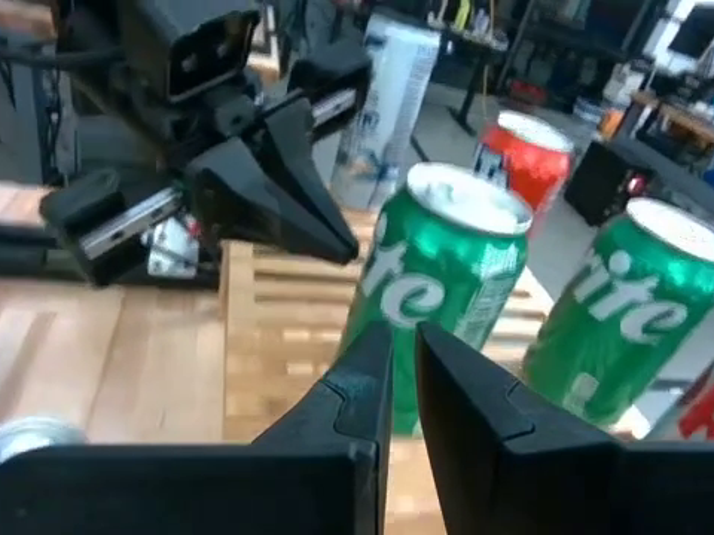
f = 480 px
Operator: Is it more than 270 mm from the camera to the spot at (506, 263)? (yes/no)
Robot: No.
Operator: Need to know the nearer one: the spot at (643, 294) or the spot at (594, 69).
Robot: spot at (643, 294)
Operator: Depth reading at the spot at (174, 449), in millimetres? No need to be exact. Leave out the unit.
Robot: 36
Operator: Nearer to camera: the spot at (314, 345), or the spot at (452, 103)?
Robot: spot at (314, 345)
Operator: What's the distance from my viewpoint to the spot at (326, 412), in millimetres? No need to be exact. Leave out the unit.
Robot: 66
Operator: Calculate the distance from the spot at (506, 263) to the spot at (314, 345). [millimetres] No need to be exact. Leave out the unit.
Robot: 136
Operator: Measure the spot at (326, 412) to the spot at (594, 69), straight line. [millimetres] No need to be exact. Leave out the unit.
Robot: 5962
